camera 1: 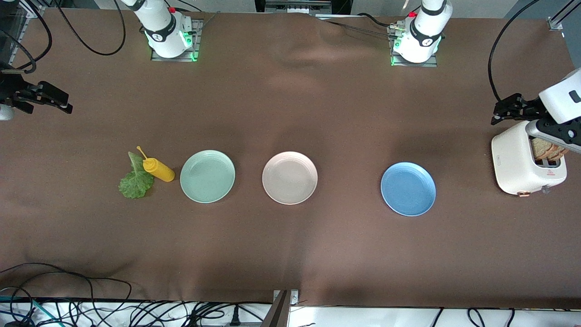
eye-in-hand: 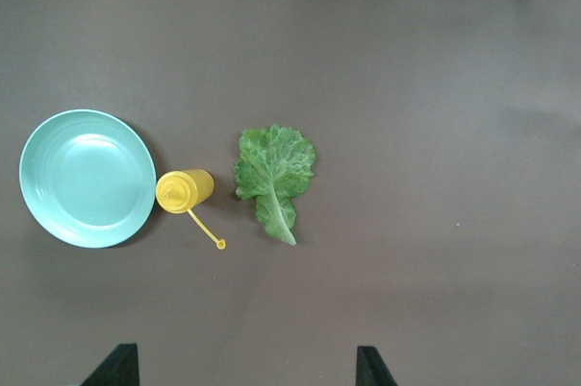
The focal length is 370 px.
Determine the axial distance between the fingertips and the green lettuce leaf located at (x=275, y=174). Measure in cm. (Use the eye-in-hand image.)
around 37.5 centimetres
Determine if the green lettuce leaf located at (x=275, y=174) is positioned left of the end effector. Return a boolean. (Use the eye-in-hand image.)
false
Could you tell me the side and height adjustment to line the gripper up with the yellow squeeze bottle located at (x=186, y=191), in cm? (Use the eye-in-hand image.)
8.4 centimetres left and 6.2 centimetres up
